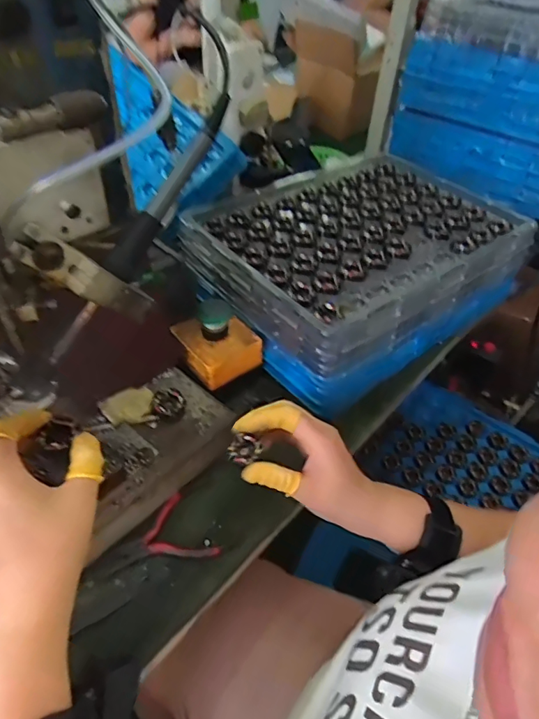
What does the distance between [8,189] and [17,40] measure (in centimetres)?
9.5

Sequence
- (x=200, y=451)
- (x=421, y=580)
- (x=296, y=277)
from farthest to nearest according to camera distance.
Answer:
1. (x=296, y=277)
2. (x=200, y=451)
3. (x=421, y=580)

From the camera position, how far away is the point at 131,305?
31.7 centimetres

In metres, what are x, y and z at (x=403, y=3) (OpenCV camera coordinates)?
(0.224, -0.595, 0.789)

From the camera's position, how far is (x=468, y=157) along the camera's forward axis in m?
0.84

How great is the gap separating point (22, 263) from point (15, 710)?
0.23 meters

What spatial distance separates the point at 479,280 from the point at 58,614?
536 millimetres

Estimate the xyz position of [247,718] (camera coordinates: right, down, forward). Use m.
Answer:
(-0.022, 0.356, 0.486)

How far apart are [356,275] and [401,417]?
0.41m

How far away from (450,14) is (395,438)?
72.4 cm

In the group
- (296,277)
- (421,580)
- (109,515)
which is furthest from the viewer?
(296,277)

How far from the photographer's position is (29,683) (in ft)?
0.82

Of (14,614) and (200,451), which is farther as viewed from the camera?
(200,451)

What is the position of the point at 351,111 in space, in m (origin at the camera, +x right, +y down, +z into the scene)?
(0.191, -0.578, 1.111)

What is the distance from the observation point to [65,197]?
0.28 m

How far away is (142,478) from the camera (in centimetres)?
41.1

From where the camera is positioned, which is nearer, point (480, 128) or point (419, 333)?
point (419, 333)

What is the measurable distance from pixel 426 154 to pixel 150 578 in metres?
0.85

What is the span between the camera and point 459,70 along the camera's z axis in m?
0.79

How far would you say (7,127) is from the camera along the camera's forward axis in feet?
0.79

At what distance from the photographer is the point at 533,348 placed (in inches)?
44.54

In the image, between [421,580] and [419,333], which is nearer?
[421,580]

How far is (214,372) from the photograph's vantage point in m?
0.49
